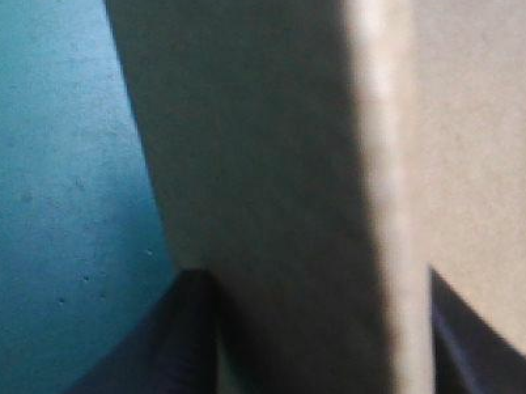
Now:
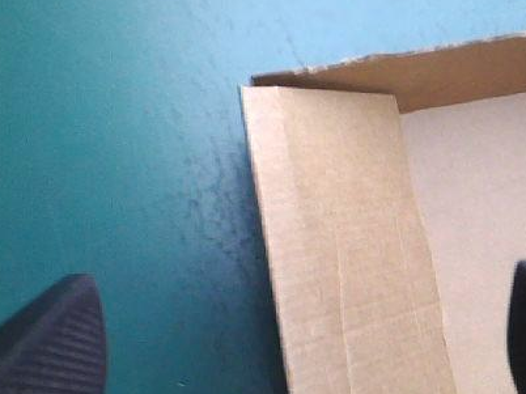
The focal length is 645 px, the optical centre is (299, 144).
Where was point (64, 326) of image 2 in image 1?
on the gripper
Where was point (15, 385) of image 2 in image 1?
on the gripper
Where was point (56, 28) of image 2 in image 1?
out of view
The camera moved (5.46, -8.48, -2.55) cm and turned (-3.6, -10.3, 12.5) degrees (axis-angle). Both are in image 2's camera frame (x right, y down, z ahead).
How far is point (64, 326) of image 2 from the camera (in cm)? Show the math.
In image 1: it moves with the camera, so can't triangulate
Estimated depth: about 10.1 cm
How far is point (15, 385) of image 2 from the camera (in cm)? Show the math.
In image 1: it moves with the camera, so can't triangulate
Estimated depth: about 8.6 cm
